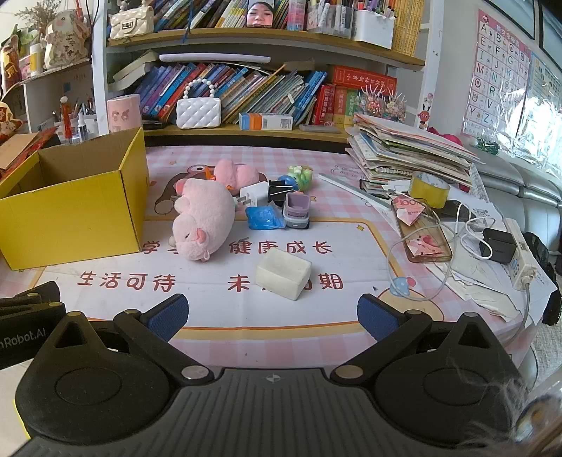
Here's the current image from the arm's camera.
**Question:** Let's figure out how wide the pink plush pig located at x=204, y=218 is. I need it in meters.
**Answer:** about 0.072 meters

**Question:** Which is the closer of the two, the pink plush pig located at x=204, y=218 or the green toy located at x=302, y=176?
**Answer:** the pink plush pig

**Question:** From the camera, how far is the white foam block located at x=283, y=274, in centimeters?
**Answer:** about 27.7 centimeters

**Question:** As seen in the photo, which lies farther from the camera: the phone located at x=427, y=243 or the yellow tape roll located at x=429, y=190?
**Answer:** the yellow tape roll

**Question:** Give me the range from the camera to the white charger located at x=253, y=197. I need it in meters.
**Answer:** about 0.416 meters

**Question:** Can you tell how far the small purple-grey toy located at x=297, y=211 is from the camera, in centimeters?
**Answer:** about 36.8 centimeters

